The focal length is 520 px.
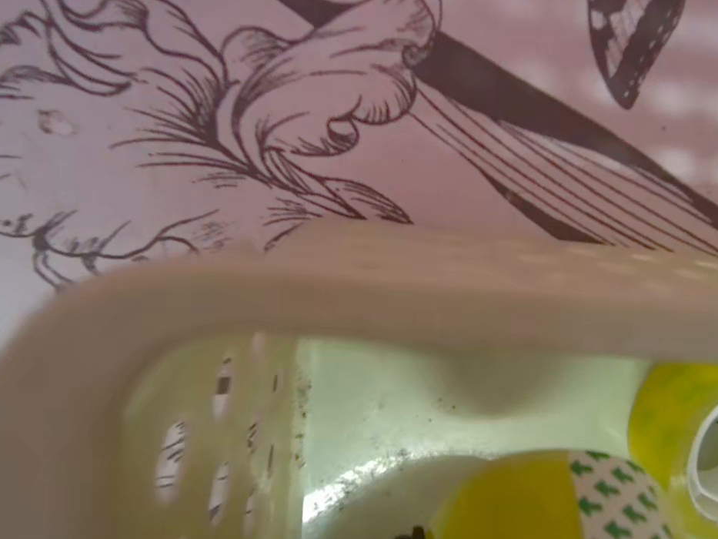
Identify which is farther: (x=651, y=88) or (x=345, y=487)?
(x=345, y=487)

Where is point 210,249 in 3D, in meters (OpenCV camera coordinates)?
(-0.032, -0.004, 0.127)

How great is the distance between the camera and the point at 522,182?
12.0 cm

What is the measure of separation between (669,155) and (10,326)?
15.8cm

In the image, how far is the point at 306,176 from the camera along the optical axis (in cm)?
12.2

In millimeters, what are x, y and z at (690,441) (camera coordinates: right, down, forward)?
(82, 40, 115)

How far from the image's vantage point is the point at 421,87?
0.383 feet

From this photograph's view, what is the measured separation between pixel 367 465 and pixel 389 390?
2.0cm

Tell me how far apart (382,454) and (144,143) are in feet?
0.286

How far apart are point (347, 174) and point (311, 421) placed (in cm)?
5.7

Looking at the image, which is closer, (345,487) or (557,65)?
(557,65)

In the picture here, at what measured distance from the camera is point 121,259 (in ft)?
0.420

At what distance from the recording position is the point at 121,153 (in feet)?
0.404

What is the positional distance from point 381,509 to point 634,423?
0.071 metres

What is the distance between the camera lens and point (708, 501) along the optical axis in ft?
0.398

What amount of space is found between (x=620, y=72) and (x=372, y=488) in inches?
4.54

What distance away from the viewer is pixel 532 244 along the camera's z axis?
122 millimetres

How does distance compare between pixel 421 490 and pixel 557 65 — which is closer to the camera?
pixel 557 65

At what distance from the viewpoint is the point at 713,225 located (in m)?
0.120

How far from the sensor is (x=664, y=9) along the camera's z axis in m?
0.110

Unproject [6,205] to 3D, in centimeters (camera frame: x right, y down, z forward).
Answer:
(-7.2, -1.3, 12.6)
